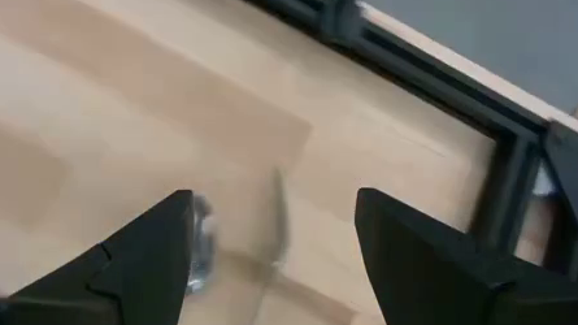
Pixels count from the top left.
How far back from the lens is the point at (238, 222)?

around 243 millimeters

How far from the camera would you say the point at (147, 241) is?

around 75 millimeters

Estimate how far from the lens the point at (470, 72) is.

around 303 millimeters

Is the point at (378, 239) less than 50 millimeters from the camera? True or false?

false

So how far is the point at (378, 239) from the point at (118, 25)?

around 216 millimeters

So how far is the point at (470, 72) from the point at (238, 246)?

around 200 millimeters

